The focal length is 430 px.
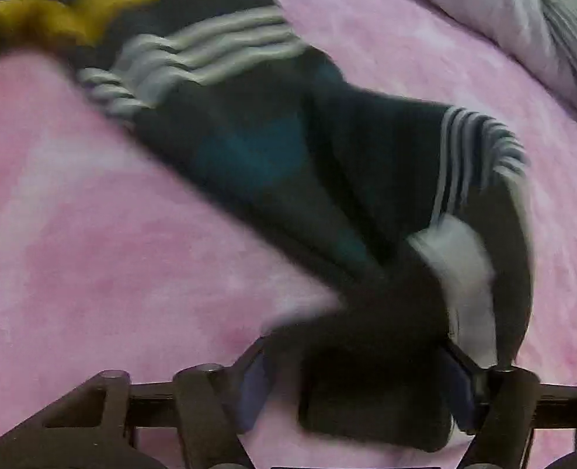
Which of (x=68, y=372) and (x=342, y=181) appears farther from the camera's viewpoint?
(x=342, y=181)

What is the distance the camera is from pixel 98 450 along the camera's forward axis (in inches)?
2.45

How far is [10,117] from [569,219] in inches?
16.72

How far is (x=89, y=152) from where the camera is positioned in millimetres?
182

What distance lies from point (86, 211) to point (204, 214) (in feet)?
0.17

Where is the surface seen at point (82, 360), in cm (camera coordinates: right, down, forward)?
(-7.1, 4.2, 13.5)

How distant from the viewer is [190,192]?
7.48 inches

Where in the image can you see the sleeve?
[373,307]

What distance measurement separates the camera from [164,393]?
86 mm

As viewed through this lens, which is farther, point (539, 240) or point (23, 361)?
point (539, 240)

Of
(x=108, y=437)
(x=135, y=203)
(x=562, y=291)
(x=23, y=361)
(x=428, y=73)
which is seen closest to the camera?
(x=108, y=437)

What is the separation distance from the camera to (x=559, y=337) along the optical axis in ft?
0.81

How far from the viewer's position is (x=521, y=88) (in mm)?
465

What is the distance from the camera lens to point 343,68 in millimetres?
306

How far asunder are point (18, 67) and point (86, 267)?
0.13 meters

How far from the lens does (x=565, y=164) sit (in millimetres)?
409

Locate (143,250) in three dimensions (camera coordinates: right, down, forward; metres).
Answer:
(-0.057, 0.006, 0.168)

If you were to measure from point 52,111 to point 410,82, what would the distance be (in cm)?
27.0
